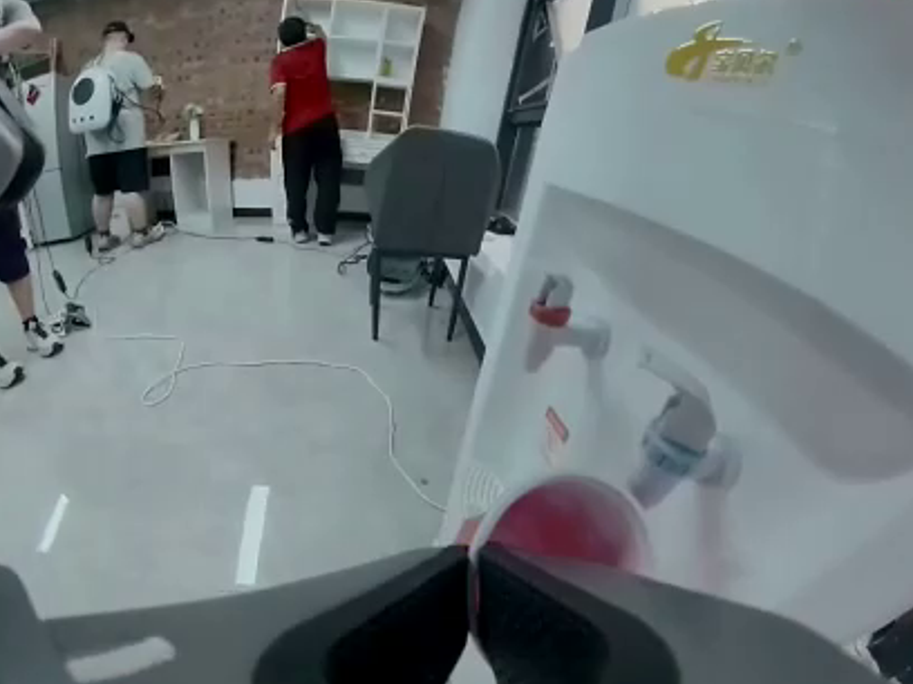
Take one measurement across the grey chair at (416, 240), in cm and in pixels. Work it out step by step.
Real size ~ 37.1 cm
Opposite edges: (369, 237), (479, 246)
Size in the image = sqrt((479 - 369)**2 + (246 - 237)**2) = 110 px
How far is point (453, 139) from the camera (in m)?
0.843
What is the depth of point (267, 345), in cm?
120.3
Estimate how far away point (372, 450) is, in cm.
92.1
